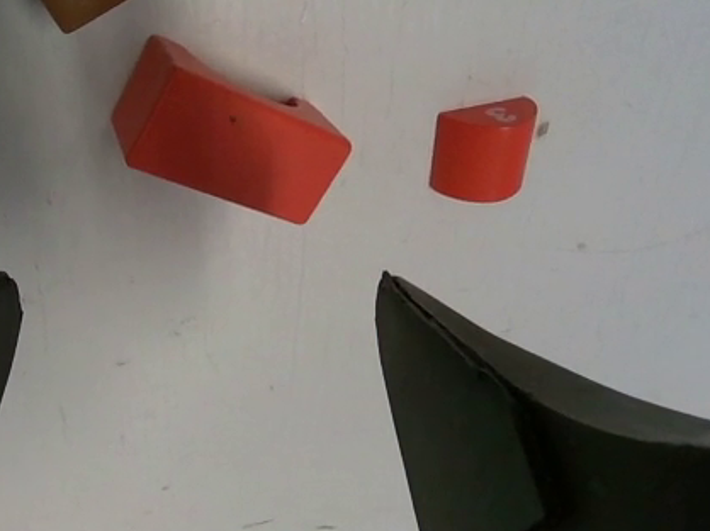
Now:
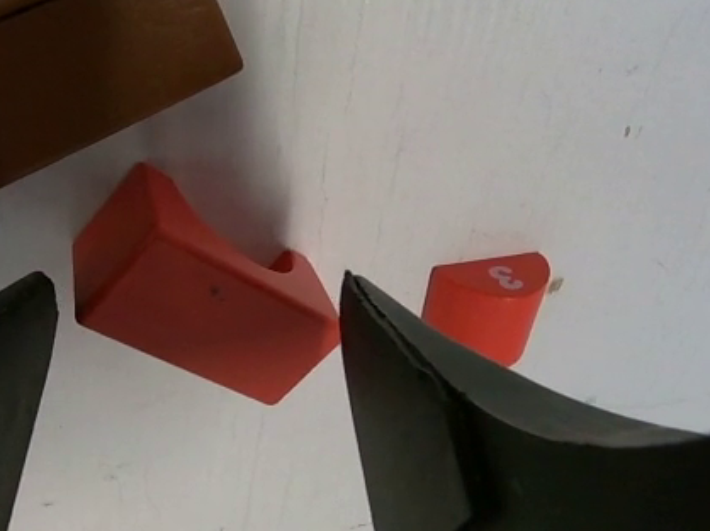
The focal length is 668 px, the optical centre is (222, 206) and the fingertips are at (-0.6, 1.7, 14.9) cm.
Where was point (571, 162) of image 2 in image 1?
[546, 8]
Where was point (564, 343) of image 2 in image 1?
[556, 186]
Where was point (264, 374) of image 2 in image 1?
[290, 193]
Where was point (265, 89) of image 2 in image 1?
out of view
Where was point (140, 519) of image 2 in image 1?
[200, 377]
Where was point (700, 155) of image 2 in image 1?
out of view
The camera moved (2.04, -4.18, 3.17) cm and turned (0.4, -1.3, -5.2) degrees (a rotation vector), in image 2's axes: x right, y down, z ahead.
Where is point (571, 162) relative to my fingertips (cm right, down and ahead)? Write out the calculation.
In image 1: (546, 8)
Lens distortion: small
Corrected for the turn = (546, 8) rotated by (-0.4, 1.3, 5.2) degrees = (581, 42)
Shift in y = 42 - 162 = -120 px
Pixels from centre = 42 - 206 = -164 px
Depth = (focal length · move down - pixels from centre · move ahead) / shift = (668 · (-4.18) - (-164) · 3.17) / (-120) = (-2792.24 - (-519.88)) / (-120) = -2272.36 / (-120) = 18.9 cm
Right of the camera = (x - centre x) · depth / focal length = (571 - 222) · 18.9 / 668 = 9.9 cm
Down from the camera = (y - centre y) · depth / focal length = (162 - 206) · 18.9 / 668 = -1.2 cm
From the fingertips = (right, down, depth) - fingertips = (9.9, -1.2, 18.9) - (-0.6, 1.7, 14.9) = (10.5, -2.9, 4.0) cm
Between the fingers? no
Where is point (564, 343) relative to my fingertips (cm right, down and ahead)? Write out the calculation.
In image 1: (556, 186)
Lens distortion: small
Corrected for the turn = (556, 186) rotated by (-0.4, 1.3, 5.2) degrees = (575, 222)
Shift in y = 222 - 343 = -121 px
Pixels from centre = 222 - 206 = 16 px
Depth = (focal length · move down - pixels from centre · move ahead) / shift = (668 · (-4.18) - 16 · 3.17) / (-121) = (-2792.24 - 50.72) / (-121) = -2842.96 / (-121) = 23.5 cm
Right of the camera ≈ 12.2 cm
Down from the camera ≈ 4.9 cm
From the fingertips = (right, down, depth) - fingertips = (12.2, 4.9, 23.5) - (-0.6, 1.7, 14.9) = (12.8, 3.2, 8.6) cm
Between the fingers? no
